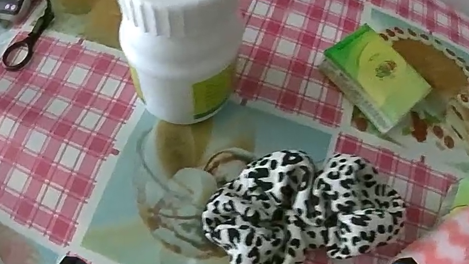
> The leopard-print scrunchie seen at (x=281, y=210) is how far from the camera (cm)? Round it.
About 17 cm.
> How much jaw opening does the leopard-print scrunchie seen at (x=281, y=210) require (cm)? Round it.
About 5 cm.
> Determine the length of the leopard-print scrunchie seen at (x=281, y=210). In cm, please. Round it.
About 10 cm.
